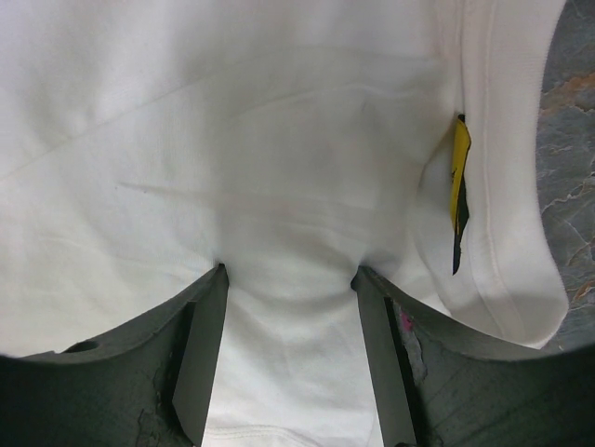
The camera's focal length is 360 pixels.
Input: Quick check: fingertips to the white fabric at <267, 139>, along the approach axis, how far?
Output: ~2.2 centimeters
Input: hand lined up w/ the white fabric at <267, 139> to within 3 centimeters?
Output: No
